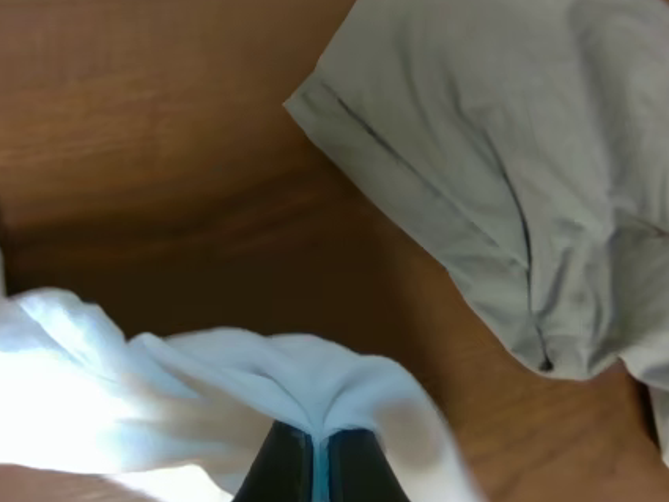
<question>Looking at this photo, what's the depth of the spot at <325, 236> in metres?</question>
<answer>about 0.334 metres</answer>
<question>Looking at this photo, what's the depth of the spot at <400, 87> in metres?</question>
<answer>about 0.351 metres</answer>
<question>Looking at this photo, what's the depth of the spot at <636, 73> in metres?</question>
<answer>about 0.369 metres</answer>
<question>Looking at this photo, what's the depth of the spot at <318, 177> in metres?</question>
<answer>about 0.341 metres</answer>
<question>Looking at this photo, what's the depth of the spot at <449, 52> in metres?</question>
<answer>about 0.358 metres</answer>
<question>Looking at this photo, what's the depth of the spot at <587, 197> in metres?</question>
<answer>about 0.344 metres</answer>
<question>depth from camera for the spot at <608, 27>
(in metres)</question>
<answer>about 0.378 metres</answer>
